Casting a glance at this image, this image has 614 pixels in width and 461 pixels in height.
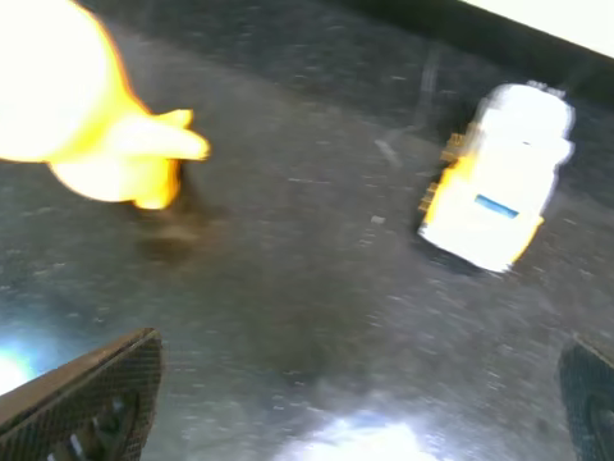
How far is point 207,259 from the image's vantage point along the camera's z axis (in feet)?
0.878

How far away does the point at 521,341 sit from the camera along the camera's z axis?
0.256 metres

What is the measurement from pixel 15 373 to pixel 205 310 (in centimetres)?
10.7

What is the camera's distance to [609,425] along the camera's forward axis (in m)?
0.076

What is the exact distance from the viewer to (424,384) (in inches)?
9.65

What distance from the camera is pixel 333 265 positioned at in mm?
269

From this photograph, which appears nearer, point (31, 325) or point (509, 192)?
point (509, 192)

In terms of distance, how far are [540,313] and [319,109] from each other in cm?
21.0

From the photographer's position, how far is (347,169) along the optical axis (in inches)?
11.55

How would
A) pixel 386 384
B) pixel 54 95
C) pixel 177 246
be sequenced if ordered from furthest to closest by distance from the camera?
pixel 177 246 > pixel 386 384 > pixel 54 95

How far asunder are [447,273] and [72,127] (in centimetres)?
22.2

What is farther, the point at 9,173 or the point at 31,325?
the point at 9,173

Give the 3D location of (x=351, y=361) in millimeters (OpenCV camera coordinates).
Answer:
(27, 79, 249)

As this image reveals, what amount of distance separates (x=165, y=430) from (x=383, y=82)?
0.278 metres

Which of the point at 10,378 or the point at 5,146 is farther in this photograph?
the point at 10,378

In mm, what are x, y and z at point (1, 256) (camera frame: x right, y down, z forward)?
(-185, 16, 264)

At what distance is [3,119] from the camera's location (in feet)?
0.524

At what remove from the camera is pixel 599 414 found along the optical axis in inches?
3.06

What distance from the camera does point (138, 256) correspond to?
267mm

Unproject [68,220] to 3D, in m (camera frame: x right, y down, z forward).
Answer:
(-0.151, -0.006, 0.274)

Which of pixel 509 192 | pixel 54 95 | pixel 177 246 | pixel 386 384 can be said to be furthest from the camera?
pixel 177 246

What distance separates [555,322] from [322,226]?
0.166 m

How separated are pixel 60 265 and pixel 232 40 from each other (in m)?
0.204
